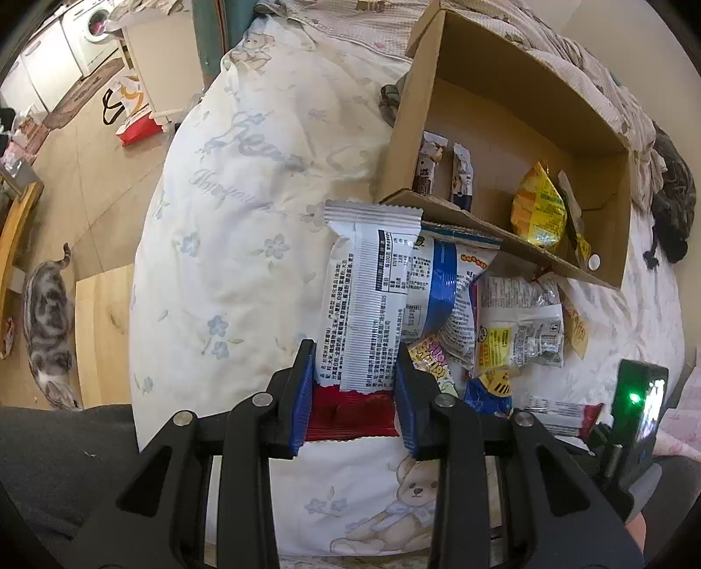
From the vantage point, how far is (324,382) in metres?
0.101

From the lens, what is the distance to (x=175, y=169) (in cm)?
21.8

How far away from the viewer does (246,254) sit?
0.201 m

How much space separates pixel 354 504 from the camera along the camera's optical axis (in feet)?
0.508

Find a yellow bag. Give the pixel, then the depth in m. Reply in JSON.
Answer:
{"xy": [537, 210], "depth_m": 0.216}

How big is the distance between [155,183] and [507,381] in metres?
1.001

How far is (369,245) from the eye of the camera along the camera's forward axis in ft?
0.348

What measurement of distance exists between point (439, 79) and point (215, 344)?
1.110 ft

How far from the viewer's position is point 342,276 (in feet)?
0.347

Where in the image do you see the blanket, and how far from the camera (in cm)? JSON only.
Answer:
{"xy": [246, 184], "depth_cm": 21.8}

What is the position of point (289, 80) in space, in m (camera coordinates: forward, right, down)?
(0.275, -0.082, -0.261)

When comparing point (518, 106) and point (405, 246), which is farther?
point (518, 106)

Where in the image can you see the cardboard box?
[621, 210]

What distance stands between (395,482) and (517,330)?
0.159 meters

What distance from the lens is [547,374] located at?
0.223 m

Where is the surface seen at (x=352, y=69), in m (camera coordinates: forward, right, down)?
(0.306, 0.000, -0.308)

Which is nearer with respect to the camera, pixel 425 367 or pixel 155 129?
pixel 425 367

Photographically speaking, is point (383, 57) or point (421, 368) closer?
point (421, 368)

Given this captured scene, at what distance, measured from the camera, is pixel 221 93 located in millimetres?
256

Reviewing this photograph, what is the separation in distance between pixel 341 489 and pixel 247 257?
195mm
